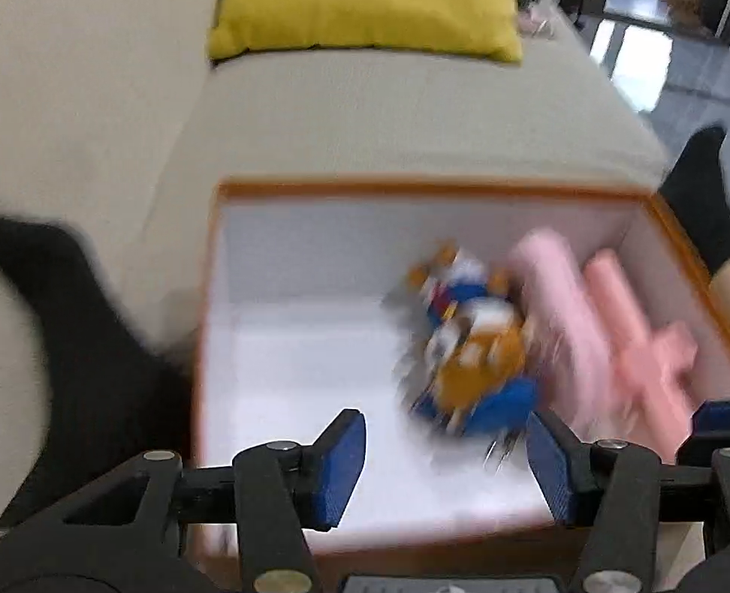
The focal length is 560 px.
Input: How far off is pixel (x=113, y=438) from whoever took this picture?
Output: approximately 30.3 cm
Input: Which one is less deep in the scene, pixel (x=42, y=80) or pixel (x=52, y=260)?
Output: pixel (x=52, y=260)
Input: Could you check which is nearer to the camera, pixel (x=640, y=177) or pixel (x=277, y=275)?
Output: pixel (x=277, y=275)
Input: So how far away from us is pixel (x=315, y=196) in this picture?
Output: approximately 32.5 cm
Input: Along the viewing direction, how far away is pixel (x=68, y=373)?
Output: approximately 31.4 cm
Input: Can you measure pixel (x=68, y=373) to pixel (x=52, y=260)?
Output: approximately 7.2 cm
